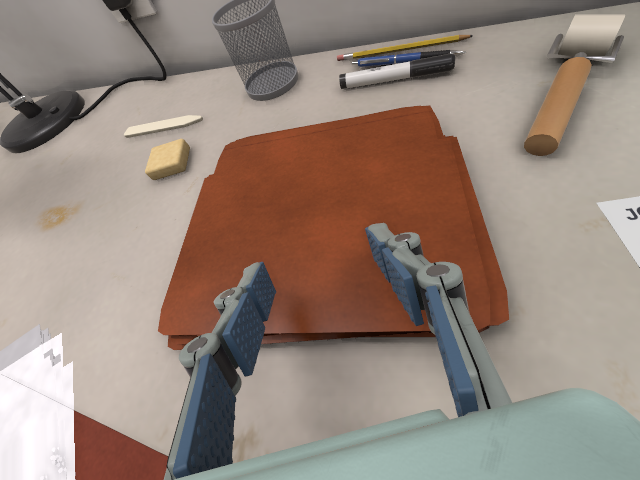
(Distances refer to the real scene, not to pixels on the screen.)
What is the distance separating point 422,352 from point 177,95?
539 mm

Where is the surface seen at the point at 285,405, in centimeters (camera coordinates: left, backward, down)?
(2.4, -20.0, 11.6)

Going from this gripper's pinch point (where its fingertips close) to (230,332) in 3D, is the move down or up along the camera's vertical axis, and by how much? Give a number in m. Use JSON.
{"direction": "down", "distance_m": 0.018}

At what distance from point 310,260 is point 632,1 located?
19.22 inches

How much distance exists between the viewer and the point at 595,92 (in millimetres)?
270

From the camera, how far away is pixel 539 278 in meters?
0.201

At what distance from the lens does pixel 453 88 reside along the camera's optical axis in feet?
1.059

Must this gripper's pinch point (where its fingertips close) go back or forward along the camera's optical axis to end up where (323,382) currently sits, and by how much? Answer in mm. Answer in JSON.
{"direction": "forward", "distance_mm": 33}

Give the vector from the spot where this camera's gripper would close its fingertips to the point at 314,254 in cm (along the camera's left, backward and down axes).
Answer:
(0.4, -6.1, -0.8)

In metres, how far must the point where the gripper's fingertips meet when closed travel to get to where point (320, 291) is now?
0.047

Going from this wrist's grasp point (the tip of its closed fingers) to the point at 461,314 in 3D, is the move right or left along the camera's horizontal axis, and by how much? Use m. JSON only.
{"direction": "right", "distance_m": 0.046}

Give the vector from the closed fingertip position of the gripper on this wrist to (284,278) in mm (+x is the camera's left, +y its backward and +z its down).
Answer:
(28, -57, 10)

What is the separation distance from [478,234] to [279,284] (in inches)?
6.05

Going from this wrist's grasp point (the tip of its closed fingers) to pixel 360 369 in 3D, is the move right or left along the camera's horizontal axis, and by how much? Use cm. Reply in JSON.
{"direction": "right", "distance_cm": 2.8}

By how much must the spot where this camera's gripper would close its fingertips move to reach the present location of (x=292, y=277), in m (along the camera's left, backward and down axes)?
(0.022, -0.056, 0.010)

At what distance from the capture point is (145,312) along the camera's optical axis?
0.893 feet

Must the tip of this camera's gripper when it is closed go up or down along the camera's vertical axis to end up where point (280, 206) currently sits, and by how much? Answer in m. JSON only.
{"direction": "up", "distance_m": 0.051}

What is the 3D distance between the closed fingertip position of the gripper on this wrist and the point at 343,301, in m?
0.046

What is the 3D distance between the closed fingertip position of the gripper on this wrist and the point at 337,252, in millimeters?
59

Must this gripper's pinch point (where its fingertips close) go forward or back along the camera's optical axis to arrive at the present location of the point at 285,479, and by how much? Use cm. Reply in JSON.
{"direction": "back", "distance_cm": 12.9}
